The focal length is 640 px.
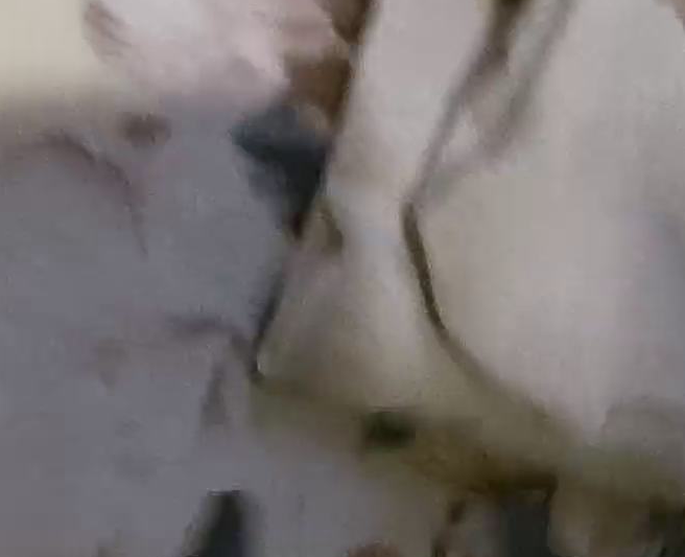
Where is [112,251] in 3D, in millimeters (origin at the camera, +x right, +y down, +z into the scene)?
(-60, -8, 161)

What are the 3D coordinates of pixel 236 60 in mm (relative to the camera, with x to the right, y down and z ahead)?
(-31, -64, 179)

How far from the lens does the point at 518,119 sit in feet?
0.669

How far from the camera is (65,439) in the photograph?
0.501ft

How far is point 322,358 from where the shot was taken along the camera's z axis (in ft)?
0.579

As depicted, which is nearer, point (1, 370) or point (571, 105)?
point (1, 370)

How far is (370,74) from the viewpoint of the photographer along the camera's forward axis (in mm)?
185

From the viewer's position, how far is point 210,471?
17.0 cm

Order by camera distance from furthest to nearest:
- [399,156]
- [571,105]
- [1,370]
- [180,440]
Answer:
1. [571,105]
2. [399,156]
3. [180,440]
4. [1,370]

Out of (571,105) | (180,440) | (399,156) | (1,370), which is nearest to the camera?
(1,370)

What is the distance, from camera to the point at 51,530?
14.9 centimetres

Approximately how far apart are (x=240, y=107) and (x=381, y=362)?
3.29 inches

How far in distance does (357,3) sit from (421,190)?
67mm

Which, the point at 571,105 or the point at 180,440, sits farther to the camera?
the point at 571,105

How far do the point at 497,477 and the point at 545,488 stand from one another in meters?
0.025

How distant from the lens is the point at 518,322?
0.198 metres

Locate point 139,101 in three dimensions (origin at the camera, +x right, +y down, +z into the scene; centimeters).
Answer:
(-5.6, -4.9, 16.6)

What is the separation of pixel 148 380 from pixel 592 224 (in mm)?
157

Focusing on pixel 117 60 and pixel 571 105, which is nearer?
pixel 117 60

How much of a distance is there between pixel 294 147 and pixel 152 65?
0.048m

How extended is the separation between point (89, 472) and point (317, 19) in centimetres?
14.9

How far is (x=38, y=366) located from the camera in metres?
0.150

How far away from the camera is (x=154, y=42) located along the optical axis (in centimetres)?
16.8
